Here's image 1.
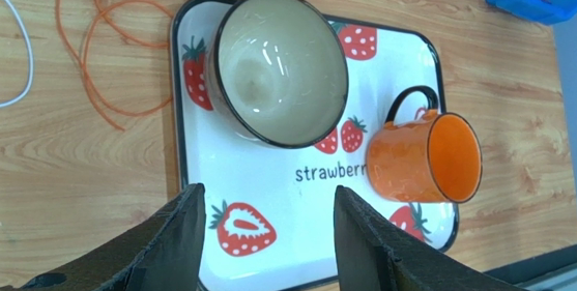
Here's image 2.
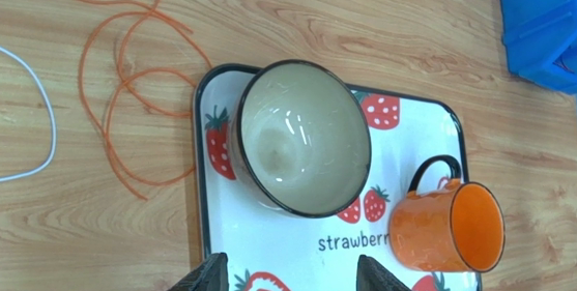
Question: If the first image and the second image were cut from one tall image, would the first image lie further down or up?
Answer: down

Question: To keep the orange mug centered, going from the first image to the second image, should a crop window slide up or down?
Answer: down

